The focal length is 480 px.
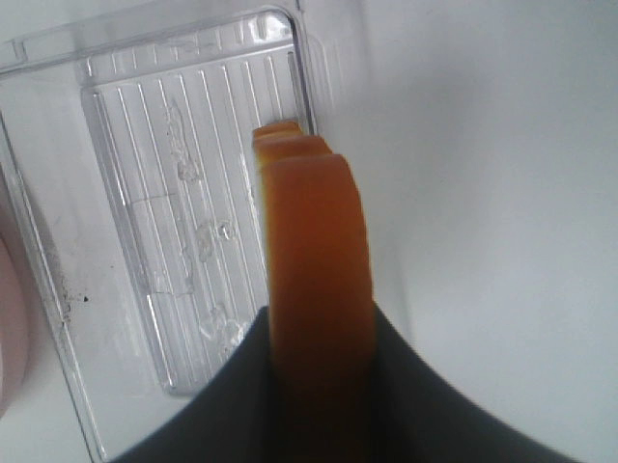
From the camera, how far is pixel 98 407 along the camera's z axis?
289mm

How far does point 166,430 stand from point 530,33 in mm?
188

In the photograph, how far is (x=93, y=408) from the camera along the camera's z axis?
0.29 meters

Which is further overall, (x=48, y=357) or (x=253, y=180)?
(x=48, y=357)

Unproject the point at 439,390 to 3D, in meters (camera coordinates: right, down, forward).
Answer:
(0.021, 0.029, 0.079)

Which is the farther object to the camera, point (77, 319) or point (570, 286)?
point (77, 319)

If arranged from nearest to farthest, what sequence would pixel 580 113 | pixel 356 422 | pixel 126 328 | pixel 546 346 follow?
pixel 356 422 → pixel 580 113 → pixel 546 346 → pixel 126 328

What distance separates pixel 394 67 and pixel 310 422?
157mm

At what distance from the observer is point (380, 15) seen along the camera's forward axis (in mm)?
199

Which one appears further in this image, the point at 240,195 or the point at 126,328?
the point at 126,328

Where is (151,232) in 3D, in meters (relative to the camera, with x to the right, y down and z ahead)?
(-0.081, 0.010, 0.249)

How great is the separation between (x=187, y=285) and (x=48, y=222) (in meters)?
0.09

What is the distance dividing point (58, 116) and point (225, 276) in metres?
0.12

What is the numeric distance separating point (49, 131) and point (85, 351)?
0.12 meters

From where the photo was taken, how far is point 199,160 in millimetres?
233

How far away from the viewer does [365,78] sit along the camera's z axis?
206 mm

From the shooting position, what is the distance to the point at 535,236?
207mm

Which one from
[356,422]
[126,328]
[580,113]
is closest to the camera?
[356,422]

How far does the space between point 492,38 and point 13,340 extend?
27.4 centimetres

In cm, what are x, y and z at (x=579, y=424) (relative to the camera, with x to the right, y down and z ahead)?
(12.4, 9.7, 22.3)

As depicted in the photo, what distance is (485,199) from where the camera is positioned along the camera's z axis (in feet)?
0.68

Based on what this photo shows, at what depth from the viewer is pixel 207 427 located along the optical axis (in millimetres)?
69

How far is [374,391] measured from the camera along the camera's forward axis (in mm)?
87
